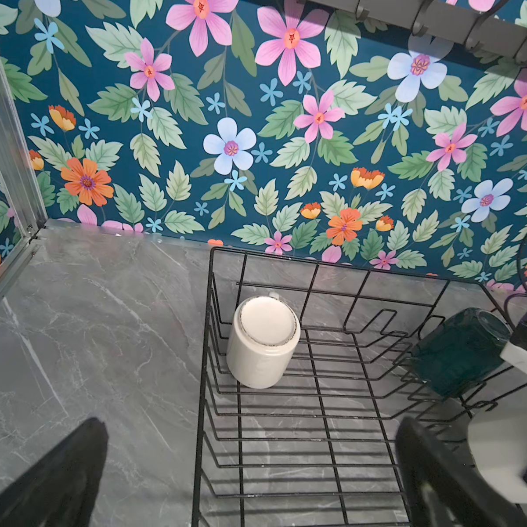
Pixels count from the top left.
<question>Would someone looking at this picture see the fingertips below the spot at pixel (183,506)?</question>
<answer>no</answer>
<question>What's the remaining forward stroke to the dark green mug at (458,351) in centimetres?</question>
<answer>23.9</answer>
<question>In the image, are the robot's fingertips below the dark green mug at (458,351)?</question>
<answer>yes</answer>
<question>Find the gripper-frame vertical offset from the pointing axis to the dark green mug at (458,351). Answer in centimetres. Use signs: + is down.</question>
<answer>18.5</answer>
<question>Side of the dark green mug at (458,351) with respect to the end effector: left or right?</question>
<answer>right</answer>
